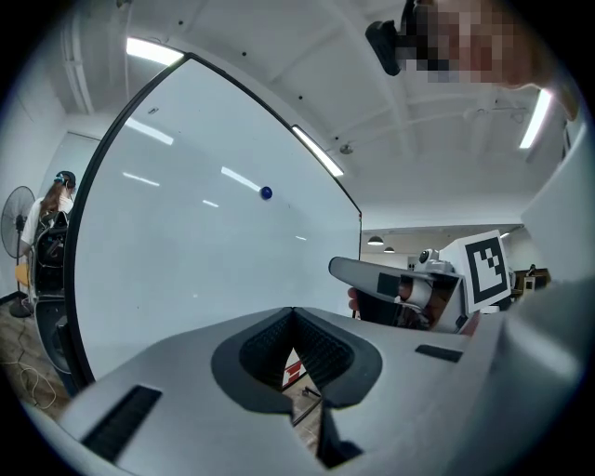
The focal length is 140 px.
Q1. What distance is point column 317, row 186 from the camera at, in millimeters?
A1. 506 mm

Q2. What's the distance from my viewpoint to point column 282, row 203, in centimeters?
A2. 36.6 cm

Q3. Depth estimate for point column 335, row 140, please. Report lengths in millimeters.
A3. 2543 mm

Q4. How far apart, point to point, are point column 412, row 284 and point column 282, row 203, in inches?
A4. 12.9 in

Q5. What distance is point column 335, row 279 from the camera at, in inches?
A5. 24.3 in

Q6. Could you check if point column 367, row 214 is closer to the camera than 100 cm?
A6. No

